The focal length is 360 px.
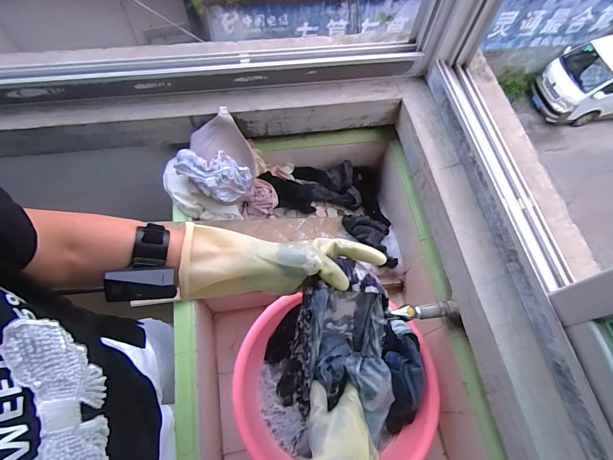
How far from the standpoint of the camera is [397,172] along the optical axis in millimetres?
890

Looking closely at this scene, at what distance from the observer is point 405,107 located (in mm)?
782

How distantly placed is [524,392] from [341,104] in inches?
24.44

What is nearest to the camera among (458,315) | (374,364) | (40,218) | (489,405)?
(40,218)

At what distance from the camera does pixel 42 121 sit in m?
0.711

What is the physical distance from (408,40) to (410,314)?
2.083ft

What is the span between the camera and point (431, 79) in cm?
77.6

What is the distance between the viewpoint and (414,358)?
2.222ft

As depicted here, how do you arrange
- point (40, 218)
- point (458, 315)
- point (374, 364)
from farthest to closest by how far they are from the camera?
1. point (458, 315)
2. point (374, 364)
3. point (40, 218)

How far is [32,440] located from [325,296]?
1.036 feet

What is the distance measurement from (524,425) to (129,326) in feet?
2.029

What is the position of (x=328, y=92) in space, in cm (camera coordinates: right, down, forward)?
(4.9, -30.0, 77.6)

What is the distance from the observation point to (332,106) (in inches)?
30.20

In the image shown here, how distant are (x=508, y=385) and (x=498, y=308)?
115 millimetres

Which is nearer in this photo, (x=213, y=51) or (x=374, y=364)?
(x=374, y=364)

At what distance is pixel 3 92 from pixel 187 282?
62.9 centimetres

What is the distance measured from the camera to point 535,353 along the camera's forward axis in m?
0.550

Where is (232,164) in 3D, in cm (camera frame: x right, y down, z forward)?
(-15.2, -13.5, 72.8)

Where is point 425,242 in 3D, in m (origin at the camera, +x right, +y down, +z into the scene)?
(0.256, 0.028, 0.765)

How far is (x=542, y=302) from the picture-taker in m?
0.540

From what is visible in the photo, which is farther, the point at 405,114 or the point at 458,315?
the point at 405,114

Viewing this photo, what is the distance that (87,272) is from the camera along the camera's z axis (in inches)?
15.16

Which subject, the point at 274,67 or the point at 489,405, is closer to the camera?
the point at 489,405
